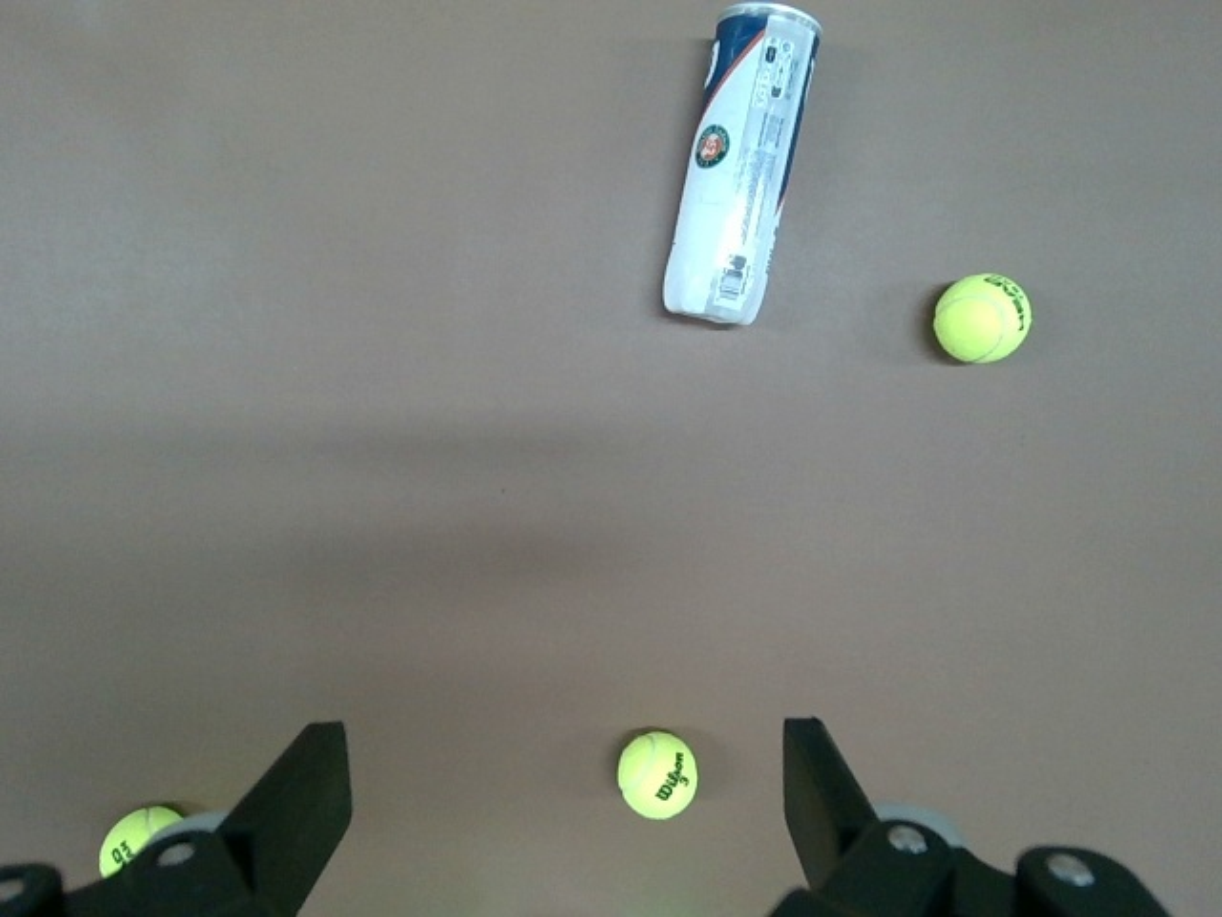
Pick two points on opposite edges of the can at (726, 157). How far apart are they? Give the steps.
True size ≈ 7.1 cm
Edges: (692, 150), (789, 172)
Apparent size = √((789 - 692)² + (172 - 150)²) = 99 px
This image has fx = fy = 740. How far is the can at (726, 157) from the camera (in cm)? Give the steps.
Depth = focal length × true size / apparent size = 740 × 7.1 / 99 = 53.1 cm
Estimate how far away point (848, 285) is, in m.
0.590
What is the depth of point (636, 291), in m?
0.595
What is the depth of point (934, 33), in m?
0.558
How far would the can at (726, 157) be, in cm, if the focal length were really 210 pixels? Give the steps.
Depth = focal length × true size / apparent size = 210 × 7.1 / 99 = 15.1 cm
